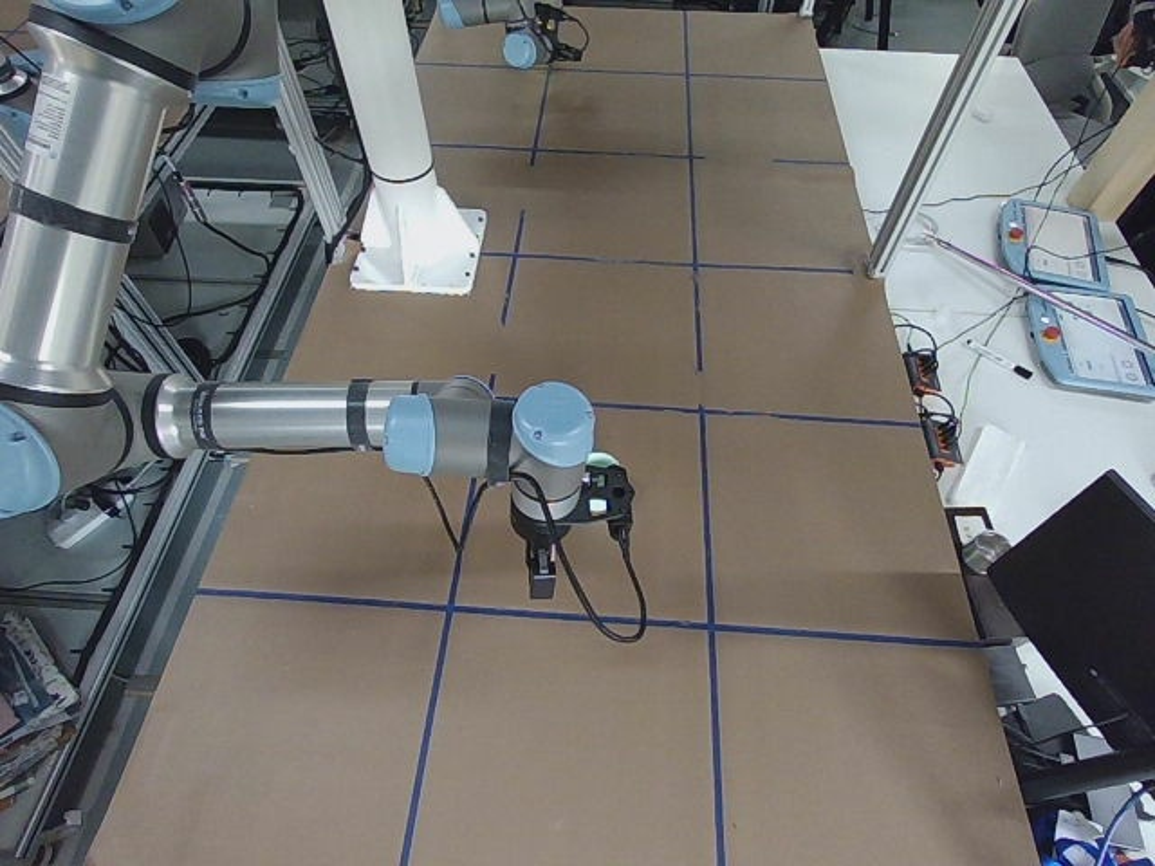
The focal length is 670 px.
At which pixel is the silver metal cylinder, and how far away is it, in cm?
(984, 549), 109.8 cm
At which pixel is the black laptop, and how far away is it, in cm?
(1081, 583), 82.5 cm
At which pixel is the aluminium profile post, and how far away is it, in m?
(993, 36), 1.020 m
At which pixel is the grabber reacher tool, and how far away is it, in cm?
(973, 257), 163.6 cm
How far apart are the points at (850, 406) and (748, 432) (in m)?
0.21
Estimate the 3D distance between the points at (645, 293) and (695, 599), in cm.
67.1
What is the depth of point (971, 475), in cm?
126.2
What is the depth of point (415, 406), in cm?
61.5
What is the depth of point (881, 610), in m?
1.02
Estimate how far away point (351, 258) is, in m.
1.46
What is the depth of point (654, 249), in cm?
149.9
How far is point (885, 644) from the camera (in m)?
0.99
